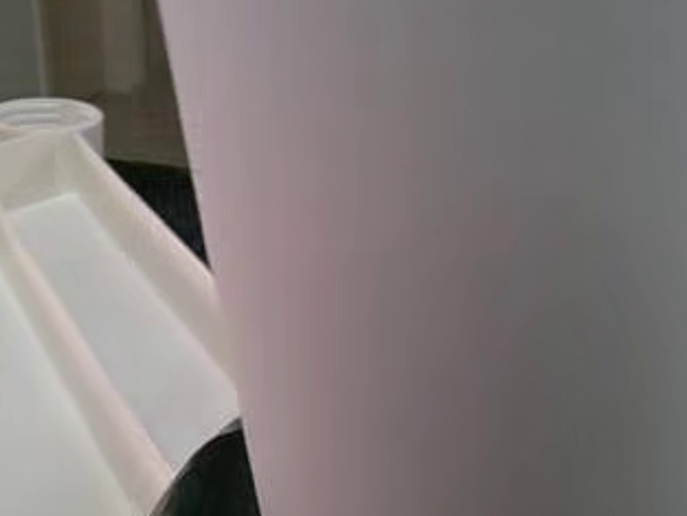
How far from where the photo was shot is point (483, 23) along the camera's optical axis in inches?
2.11

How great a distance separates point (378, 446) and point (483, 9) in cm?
2.7

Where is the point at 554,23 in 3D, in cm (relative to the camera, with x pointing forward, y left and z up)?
(5.3, -1.3, 1.4)

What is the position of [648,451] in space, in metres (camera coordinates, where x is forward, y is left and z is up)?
(0.050, -0.018, -0.011)

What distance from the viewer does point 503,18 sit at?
0.175 feet

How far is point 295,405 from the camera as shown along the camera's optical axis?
5.5 cm

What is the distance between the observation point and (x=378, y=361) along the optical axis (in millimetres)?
52

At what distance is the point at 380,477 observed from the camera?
52 mm

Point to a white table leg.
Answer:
(521, 266)

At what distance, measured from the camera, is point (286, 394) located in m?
0.055

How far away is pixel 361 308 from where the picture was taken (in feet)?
0.172

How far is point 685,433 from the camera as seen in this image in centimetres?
5.1
